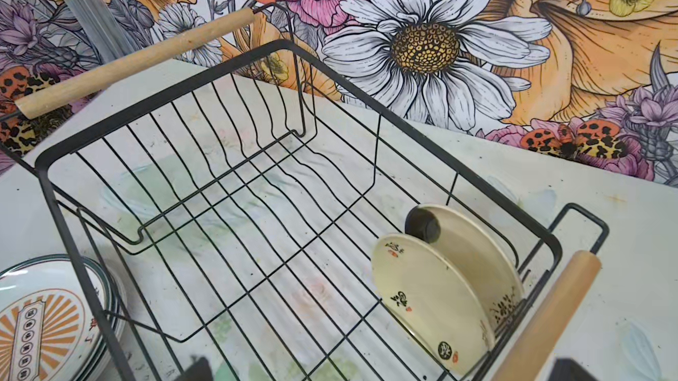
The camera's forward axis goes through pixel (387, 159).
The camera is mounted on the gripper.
**where is the wooden handle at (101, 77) relative to the camera? answer as x, y, z in meters, using x right, y up, z backward.**
[-0.289, 0.103, -0.353]

